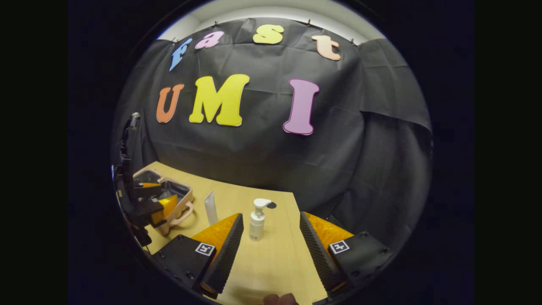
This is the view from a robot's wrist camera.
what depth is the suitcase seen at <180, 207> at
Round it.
By my estimate, the suitcase seen at <180, 207> is 45 centimetres from the camera.
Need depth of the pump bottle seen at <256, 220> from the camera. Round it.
The distance between the camera and the pump bottle seen at <256, 220> comes out to 39 centimetres.
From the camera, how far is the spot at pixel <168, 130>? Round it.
By my estimate, the spot at pixel <168, 130> is 77 centimetres from the camera.
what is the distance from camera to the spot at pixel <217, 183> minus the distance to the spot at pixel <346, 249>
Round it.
The depth gap between the spot at pixel <346, 249> and the farther spot at pixel <217, 183> is 78 centimetres.
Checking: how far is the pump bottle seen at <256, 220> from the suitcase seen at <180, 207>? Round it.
The distance from the pump bottle seen at <256, 220> to the suitcase seen at <180, 207> is 33 centimetres.
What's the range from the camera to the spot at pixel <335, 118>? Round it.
The spot at pixel <335, 118> appears at a camera distance of 73 centimetres.
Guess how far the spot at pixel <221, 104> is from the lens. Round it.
From where the picture was taken, the spot at pixel <221, 104> is about 69 centimetres away.
